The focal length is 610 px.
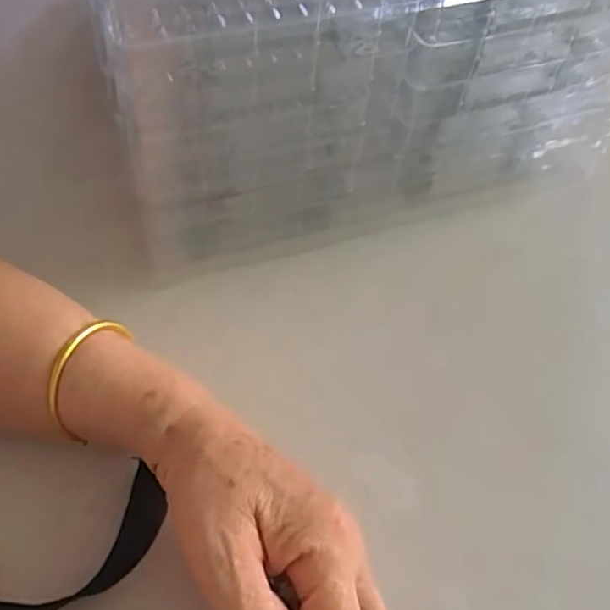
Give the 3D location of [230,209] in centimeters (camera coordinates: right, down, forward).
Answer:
(-5.1, -6.4, 39.6)

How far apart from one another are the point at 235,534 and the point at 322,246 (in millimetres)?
237

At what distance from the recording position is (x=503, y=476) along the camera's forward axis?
1.195 ft

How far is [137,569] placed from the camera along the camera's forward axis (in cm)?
32.3

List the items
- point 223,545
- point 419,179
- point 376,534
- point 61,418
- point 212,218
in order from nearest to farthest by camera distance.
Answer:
point 223,545, point 61,418, point 376,534, point 212,218, point 419,179

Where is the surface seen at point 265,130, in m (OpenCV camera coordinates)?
(-0.024, -0.102, 0.346)

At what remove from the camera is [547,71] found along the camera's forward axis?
388 millimetres

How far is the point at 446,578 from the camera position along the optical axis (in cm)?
33.8

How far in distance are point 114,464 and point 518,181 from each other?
34.6cm

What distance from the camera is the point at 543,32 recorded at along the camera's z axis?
14.43 inches

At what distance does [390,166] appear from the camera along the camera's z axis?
1.355 feet

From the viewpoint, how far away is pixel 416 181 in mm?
437

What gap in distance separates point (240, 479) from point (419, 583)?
0.431 feet

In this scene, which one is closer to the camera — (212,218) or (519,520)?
(519,520)

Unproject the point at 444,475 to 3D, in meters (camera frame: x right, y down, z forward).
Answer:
(0.076, 0.094, 0.363)

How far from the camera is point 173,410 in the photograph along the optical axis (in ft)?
0.97

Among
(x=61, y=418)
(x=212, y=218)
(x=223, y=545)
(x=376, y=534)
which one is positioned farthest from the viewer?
(x=212, y=218)

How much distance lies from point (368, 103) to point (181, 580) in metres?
0.28

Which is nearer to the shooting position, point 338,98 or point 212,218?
point 338,98

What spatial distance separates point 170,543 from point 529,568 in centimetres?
18.7

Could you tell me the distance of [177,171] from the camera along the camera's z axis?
343 millimetres

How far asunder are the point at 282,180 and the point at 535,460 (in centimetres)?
22.1

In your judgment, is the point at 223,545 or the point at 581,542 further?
the point at 581,542
